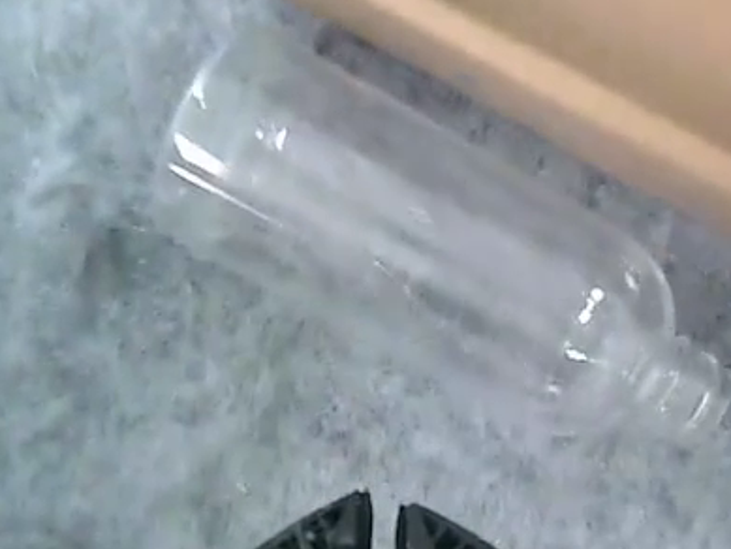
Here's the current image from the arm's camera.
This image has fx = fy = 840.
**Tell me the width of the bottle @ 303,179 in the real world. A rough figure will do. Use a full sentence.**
The width across the bottle @ 303,179 works out to 5 cm.

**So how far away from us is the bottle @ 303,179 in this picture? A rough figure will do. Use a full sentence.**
The bottle @ 303,179 is at a depth of 18 cm.

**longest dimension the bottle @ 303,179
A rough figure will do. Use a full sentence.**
Physically, the bottle @ 303,179 is about 14 cm in length.

